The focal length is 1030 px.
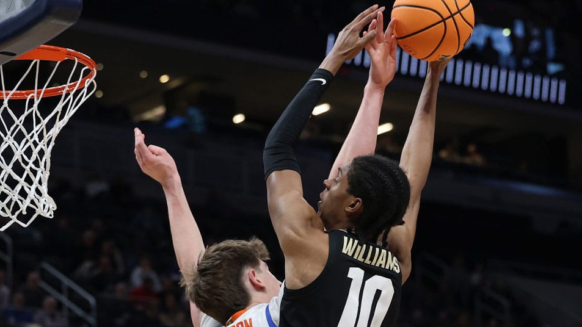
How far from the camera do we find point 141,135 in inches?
129

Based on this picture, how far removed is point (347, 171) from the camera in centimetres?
265

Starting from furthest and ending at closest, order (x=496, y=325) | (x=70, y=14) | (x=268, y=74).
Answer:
1. (x=268, y=74)
2. (x=496, y=325)
3. (x=70, y=14)

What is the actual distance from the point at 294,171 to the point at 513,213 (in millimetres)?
17590

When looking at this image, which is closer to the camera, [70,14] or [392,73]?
[70,14]

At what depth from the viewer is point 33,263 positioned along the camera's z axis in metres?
11.3

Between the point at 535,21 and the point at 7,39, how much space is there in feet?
61.3

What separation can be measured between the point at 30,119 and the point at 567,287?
1044cm

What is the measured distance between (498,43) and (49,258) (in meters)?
10.5

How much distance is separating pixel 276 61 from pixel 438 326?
596 cm

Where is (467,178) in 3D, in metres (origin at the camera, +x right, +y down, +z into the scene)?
(3.30, 0.28, 19.22)

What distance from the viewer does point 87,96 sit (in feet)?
13.1

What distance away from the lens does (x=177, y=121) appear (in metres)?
17.1

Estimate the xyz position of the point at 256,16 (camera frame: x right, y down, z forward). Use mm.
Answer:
(-550, -2374, 16652)

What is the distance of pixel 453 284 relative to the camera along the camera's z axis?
15.5m

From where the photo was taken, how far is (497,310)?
15.5m

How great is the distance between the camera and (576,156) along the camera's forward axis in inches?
868

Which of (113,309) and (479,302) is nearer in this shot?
(113,309)

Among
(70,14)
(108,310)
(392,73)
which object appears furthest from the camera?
(108,310)

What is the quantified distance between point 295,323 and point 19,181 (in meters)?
1.71

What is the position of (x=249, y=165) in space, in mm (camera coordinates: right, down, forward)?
(-686, 25, 17069)

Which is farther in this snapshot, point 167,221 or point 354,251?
point 167,221

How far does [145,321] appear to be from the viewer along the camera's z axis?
1014 cm
